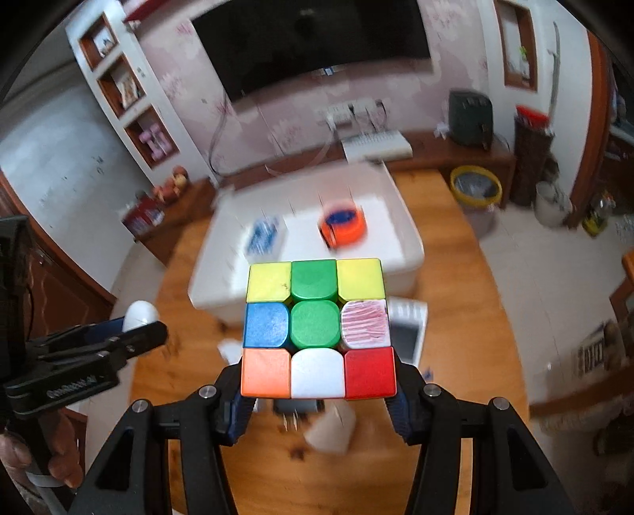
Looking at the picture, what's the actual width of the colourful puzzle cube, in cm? 5.1
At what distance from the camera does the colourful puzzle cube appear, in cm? 8.4
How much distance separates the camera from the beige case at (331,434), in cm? 21.9
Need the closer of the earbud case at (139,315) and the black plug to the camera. earbud case
